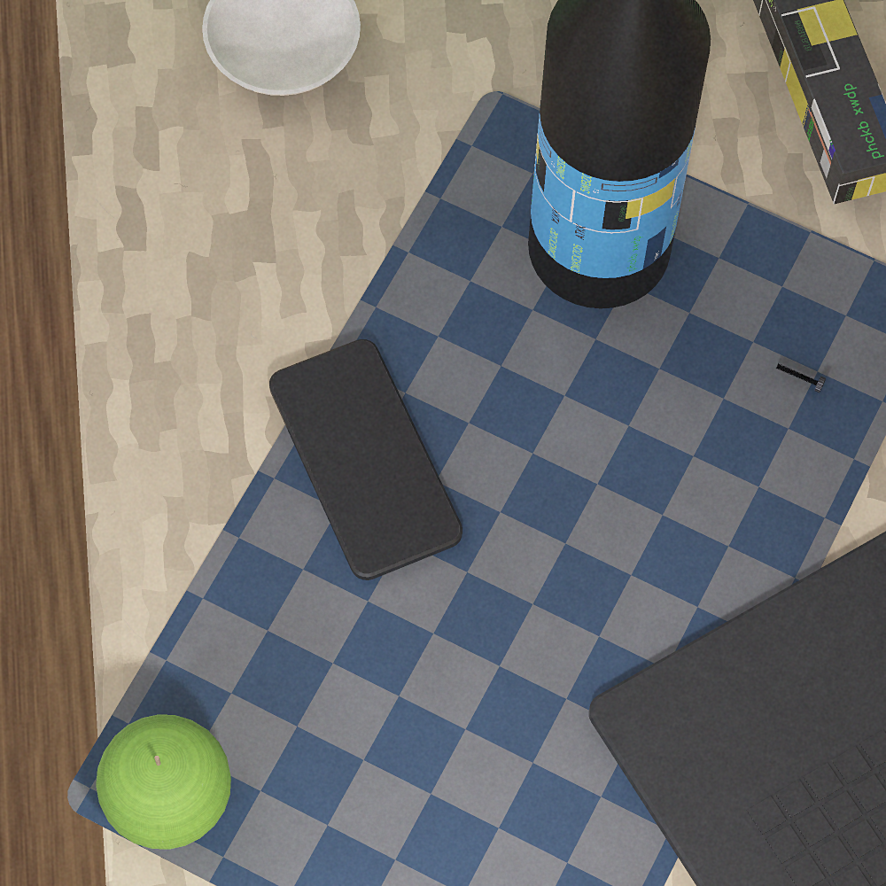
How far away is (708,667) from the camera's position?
1.488 m

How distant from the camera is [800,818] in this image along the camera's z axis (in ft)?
4.766

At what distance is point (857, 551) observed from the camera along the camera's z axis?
59.78 inches

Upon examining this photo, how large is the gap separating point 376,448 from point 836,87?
36.6 cm

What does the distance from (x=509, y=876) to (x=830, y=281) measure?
1.389 ft

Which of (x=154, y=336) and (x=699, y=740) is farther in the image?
(x=154, y=336)

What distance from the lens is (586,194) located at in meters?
1.473

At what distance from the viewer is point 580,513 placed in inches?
60.59

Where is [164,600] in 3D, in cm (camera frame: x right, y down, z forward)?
(-16.1, 9.1, 151.5)

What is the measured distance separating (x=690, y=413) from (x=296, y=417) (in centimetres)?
23.5

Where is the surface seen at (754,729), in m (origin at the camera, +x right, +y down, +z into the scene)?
(0.175, 0.161, 1.473)

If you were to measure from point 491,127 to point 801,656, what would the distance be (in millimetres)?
396

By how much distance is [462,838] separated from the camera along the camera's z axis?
145.8 cm

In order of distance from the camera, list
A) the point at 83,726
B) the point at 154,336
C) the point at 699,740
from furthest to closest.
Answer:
the point at 83,726 > the point at 154,336 > the point at 699,740

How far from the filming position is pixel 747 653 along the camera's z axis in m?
1.492

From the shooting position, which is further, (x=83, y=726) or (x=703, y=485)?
(x=83, y=726)

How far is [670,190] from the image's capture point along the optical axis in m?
1.488
